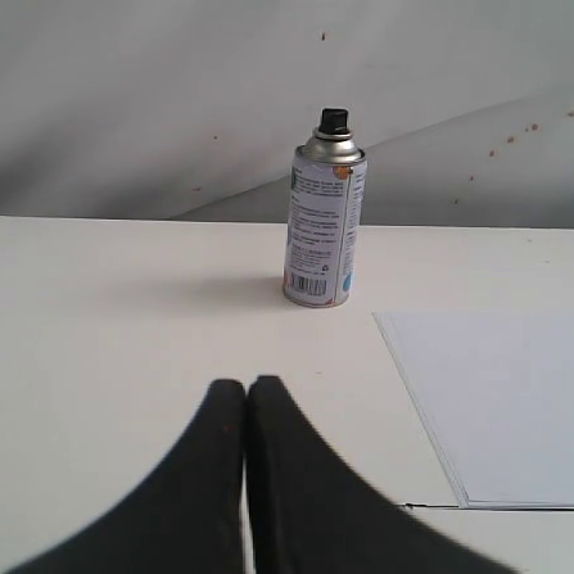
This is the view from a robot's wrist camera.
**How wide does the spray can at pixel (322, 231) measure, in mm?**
58

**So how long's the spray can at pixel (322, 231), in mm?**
166

